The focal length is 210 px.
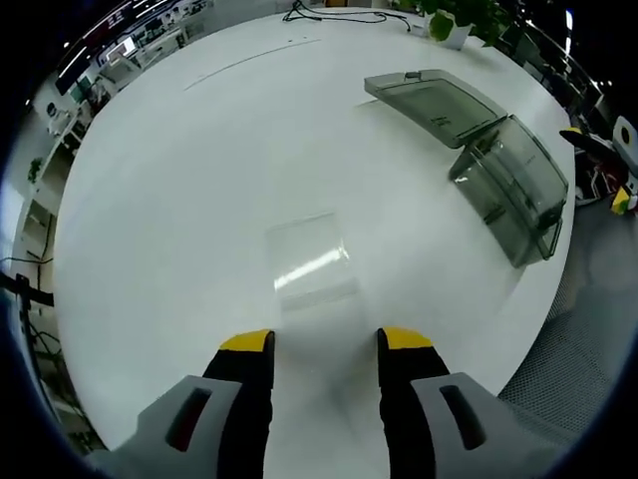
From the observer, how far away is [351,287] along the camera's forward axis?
5.09 inches

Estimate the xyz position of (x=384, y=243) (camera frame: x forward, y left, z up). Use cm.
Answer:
(13.9, -4.1, -0.4)

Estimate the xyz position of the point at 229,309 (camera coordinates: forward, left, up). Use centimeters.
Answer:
(12.4, 6.3, -4.8)

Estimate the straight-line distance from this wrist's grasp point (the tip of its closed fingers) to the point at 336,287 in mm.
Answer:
31

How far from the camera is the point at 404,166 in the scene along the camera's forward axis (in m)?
0.161

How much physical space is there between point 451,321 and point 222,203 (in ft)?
0.631

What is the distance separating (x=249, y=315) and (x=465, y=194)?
0.195m

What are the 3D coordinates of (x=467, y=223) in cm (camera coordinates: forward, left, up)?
(14.3, -11.7, 1.3)

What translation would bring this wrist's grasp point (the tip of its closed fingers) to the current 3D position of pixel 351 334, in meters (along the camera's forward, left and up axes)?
(0.004, -0.013, -0.001)

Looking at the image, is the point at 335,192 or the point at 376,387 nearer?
the point at 376,387

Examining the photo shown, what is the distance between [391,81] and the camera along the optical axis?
17.0 cm

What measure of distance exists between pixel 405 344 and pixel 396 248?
0.073 metres

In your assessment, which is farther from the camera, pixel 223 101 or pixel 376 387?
pixel 223 101

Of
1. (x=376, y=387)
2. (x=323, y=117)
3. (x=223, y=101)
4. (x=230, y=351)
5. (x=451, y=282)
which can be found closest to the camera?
(x=230, y=351)

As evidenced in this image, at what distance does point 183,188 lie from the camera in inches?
6.23

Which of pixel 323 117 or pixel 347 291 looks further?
pixel 323 117

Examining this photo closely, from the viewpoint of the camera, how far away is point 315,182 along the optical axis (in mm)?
156

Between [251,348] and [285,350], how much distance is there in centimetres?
3.8

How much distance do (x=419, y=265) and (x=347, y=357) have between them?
0.253 ft

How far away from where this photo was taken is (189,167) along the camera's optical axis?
0.547ft

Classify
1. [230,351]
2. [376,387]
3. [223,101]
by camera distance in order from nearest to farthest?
[230,351], [376,387], [223,101]

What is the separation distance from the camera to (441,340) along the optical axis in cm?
11.5

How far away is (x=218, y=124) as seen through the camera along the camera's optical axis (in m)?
0.187

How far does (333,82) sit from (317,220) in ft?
0.635

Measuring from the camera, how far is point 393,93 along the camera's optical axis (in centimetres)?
16.2

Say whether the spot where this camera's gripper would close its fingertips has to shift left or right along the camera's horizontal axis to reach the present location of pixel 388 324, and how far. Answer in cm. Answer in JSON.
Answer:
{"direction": "right", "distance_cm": 3.7}

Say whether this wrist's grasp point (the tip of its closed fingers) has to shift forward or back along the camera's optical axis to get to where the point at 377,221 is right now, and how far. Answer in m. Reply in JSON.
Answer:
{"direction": "forward", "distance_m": 0.029}
